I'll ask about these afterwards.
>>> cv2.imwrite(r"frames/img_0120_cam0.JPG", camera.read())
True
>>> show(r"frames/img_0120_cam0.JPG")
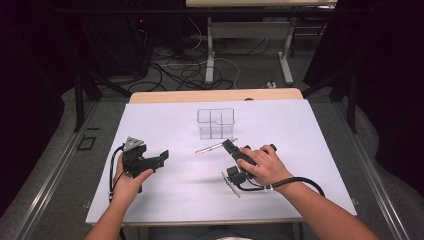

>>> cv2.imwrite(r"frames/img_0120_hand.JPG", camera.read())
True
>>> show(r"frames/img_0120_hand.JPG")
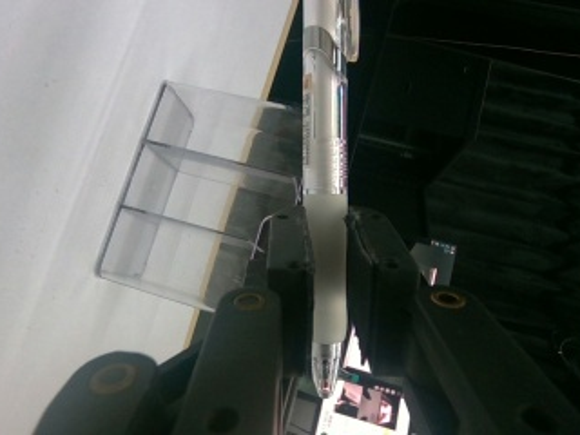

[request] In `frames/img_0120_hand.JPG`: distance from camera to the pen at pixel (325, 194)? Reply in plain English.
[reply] Looks like 0.088 m.
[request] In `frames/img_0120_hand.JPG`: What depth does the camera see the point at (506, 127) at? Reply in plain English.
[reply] Looks like 2.806 m.
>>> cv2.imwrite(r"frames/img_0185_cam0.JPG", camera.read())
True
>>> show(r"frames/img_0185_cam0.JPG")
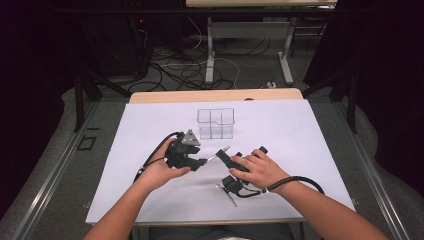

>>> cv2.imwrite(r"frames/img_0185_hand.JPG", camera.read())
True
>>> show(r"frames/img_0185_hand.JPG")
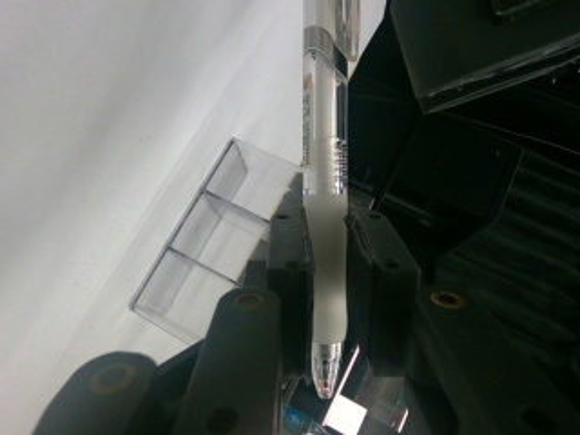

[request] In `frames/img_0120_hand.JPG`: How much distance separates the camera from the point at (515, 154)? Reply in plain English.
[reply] It's 2.768 m away.
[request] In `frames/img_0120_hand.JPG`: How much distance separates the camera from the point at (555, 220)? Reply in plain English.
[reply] Depth: 2.693 m.
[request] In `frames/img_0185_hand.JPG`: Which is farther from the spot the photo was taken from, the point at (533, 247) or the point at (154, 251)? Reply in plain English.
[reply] The point at (533, 247) is further away.
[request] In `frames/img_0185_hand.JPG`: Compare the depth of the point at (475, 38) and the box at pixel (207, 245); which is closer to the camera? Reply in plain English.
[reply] the point at (475, 38)
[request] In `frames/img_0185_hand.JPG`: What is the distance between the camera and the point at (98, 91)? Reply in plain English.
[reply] The camera is 0.139 m from the point at (98, 91).
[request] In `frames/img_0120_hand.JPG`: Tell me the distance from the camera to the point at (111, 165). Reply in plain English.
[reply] Its depth is about 0.215 m.
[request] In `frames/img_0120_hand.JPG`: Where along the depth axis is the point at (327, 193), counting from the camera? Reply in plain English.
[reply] Depth: 0.088 m.
